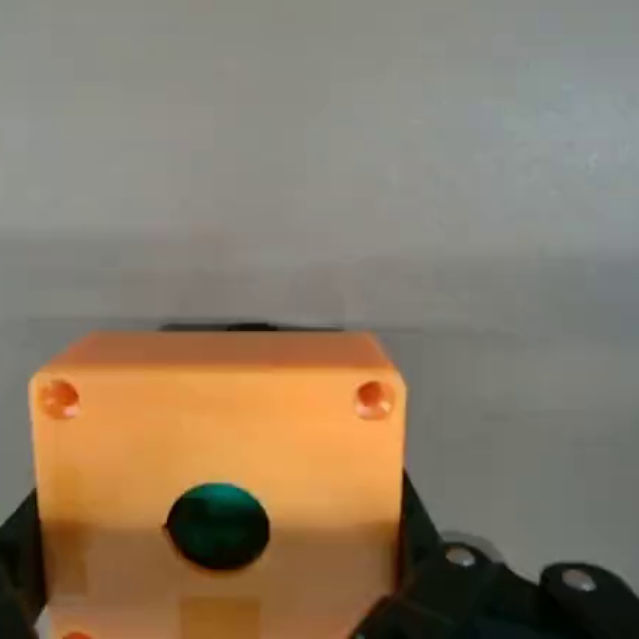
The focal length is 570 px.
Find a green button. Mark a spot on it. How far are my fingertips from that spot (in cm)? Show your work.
Where the fingertips would meet: pixel (232, 481), depth ≈ 15.6 cm
Green button: pixel (217, 527), depth ≈ 12.1 cm
Ahead = object depth - fingertip depth = 12.1 - 15.6 = -3.5 cm
Right of the fingertips ≈ -0.2 cm
Down from the fingertips ≈ -0.1 cm
Total distance = √(ahead² + right² + down²) = √((-3.5)² + (-0.2)² + (-0.1)²) = 3.5 cm
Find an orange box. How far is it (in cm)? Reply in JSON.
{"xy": [217, 452], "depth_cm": 11.5}
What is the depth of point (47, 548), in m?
0.12
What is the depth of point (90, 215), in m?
0.20
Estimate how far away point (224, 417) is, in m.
0.11
